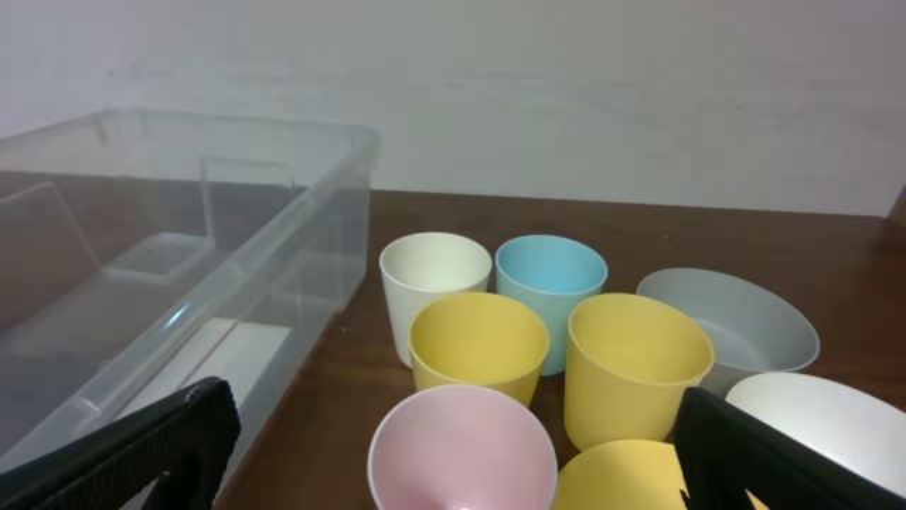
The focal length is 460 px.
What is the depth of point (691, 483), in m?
0.087
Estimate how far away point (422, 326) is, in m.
0.264
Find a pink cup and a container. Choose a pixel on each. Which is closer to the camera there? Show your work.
Pink cup: at (460, 455), depth ≈ 23.0 cm
Container: at (184, 217), depth ≈ 46.7 cm
Compare the depths: 23.0 < 46.7
Closer to the camera: pink cup
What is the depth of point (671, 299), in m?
0.385
